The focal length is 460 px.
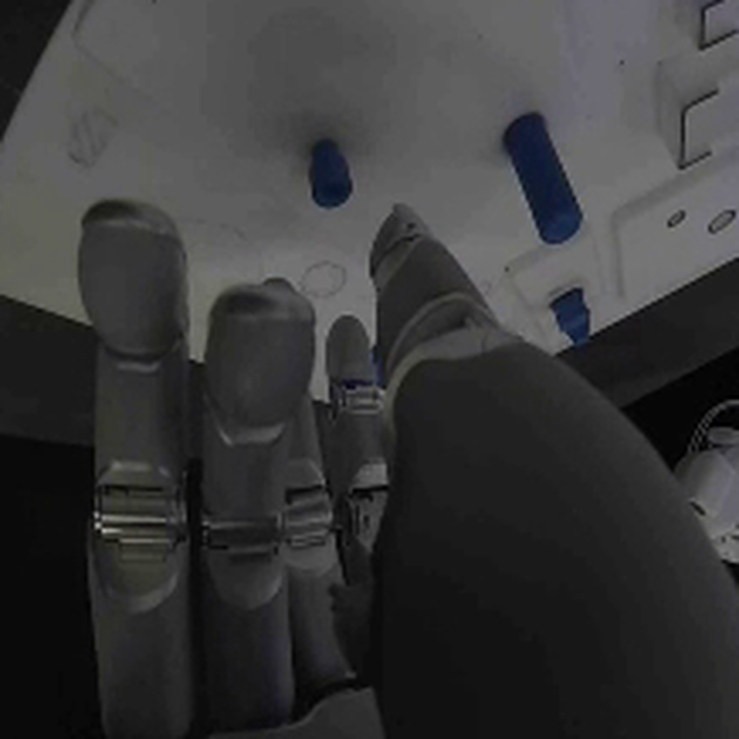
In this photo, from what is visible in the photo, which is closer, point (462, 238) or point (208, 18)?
point (208, 18)

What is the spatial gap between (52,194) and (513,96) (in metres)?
0.156

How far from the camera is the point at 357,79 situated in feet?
0.400

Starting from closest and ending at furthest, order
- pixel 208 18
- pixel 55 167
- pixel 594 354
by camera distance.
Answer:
pixel 208 18
pixel 55 167
pixel 594 354

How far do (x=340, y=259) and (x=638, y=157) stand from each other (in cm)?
15.1

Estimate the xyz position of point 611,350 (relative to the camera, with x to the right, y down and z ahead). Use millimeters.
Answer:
(248, -18, 427)

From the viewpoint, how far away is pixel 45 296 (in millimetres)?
169

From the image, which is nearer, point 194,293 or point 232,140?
point 232,140

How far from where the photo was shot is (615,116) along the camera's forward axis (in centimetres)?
16.7

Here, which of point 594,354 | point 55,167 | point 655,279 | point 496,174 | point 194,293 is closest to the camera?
point 55,167

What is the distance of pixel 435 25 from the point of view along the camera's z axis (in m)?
0.112

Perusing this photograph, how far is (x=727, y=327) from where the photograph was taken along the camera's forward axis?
1.600 ft

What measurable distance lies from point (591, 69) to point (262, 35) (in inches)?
4.71

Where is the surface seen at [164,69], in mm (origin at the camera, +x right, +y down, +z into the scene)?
(-53, -60, 103)

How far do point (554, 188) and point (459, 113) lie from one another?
0.120 ft

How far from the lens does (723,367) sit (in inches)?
46.79

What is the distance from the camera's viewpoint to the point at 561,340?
0.344 m

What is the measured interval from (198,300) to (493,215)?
0.443ft

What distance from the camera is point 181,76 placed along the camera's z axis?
0.348 ft

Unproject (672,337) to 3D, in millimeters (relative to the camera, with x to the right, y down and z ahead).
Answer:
(348, -35, 451)

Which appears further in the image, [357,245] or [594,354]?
[594,354]

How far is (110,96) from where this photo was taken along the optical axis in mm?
116

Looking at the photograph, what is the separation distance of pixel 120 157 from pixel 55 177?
0.023 m
